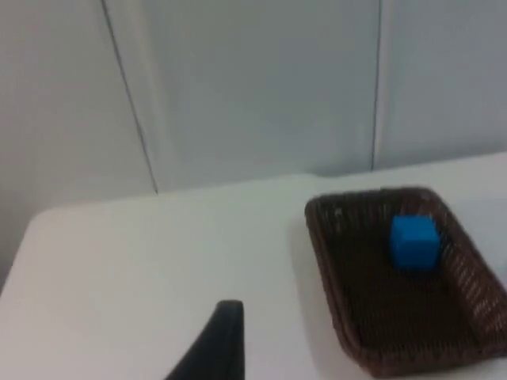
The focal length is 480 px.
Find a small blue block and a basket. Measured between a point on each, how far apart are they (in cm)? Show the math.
Small blue block: pixel (414, 241), depth: about 61.3 cm
Basket: pixel (402, 322), depth: about 57.8 cm
Gap across the image: about 9.6 cm
Depth gap = 61.3 - 57.8 = 3.5 cm
Distance = sqrt(gap across the image^2 + depth gap^2) = sqrt(9.6^2 + 3.5^2) = 10.2 cm
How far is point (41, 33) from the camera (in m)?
0.678
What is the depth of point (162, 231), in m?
0.777
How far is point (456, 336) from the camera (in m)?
0.556
